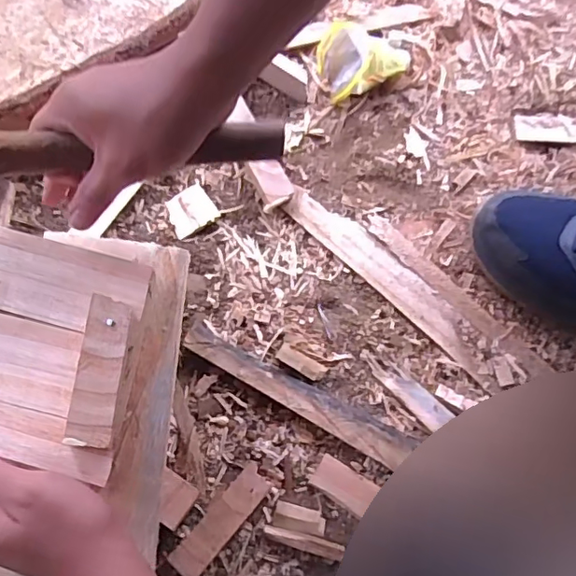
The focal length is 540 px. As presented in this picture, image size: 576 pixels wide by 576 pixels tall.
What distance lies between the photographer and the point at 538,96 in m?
0.64

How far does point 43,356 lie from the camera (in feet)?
1.14

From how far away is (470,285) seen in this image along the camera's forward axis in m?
0.57

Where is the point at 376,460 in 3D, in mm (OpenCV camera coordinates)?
(80, 161, 509)

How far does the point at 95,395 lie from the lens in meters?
0.33

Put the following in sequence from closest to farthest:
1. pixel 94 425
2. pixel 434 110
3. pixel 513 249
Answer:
pixel 94 425 → pixel 513 249 → pixel 434 110

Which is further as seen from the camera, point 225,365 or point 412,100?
point 412,100

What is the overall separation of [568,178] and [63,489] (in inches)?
22.57

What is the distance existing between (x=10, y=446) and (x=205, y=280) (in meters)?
0.26

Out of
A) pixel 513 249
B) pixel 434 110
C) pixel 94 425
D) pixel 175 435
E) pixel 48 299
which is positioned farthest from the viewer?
pixel 434 110

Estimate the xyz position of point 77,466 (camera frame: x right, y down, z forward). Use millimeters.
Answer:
(-137, 117, 331)

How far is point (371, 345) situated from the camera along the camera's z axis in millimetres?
548

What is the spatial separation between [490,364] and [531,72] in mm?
323

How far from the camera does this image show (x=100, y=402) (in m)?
0.33

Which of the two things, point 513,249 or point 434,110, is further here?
point 434,110

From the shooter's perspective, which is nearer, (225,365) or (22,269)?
(22,269)

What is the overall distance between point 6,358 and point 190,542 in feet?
0.78

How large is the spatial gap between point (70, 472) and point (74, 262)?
0.477ft

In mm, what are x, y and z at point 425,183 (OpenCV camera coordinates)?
(138, -106, 600)

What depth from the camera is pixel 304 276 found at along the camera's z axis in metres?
0.56

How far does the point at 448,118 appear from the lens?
0.62 meters

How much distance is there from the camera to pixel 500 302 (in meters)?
0.57

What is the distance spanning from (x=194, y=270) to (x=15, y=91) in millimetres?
233
